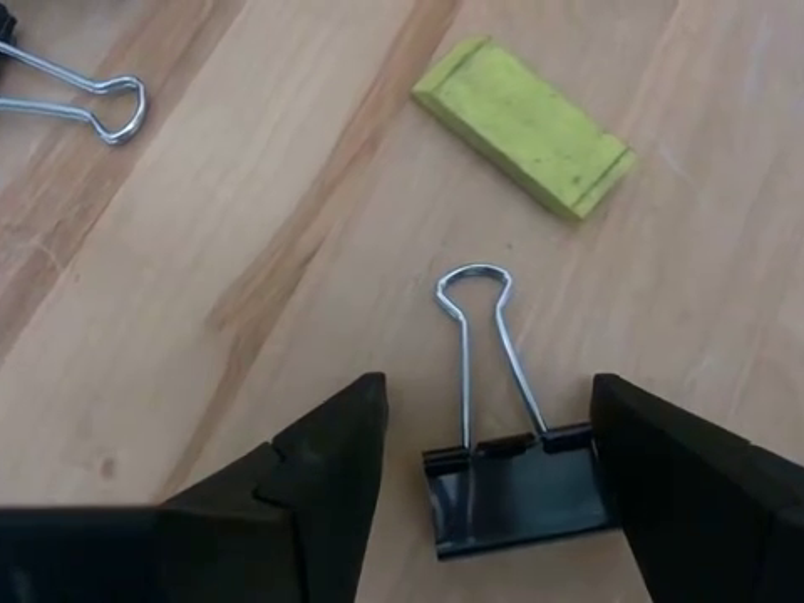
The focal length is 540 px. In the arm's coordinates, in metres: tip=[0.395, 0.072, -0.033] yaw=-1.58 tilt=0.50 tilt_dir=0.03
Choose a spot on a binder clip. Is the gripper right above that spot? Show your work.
Binder clip: pixel (508, 479)
Spot straight below the gripper: (486, 397)
Gap right in the image ≈ 0.003 m
Gap up in the image ≈ -0.015 m
Image right, in the arm's axes = (cos(yaw), sin(yaw)) = (cos(-1.58), sin(-1.58)) = (-0.009, -1.000)
Image up, in the arm's axes = (-sin(yaw), cos(yaw)) = (1.000, -0.009)
Move = gap right · image right + gap up · image up = 0.003 · (-0.009, -1.000) + (-0.015) · (1.000, -0.009) = (-0.015, -0.003) m
New position = tip + move = (0.395, 0.072) + (-0.015, -0.003) = (0.380, 0.069) m
Length of the move = √((-0.015)² + (-0.003)²) = 0.015 m
Lined up (within 0.02 m)? 0.015 < 0.02, so yes
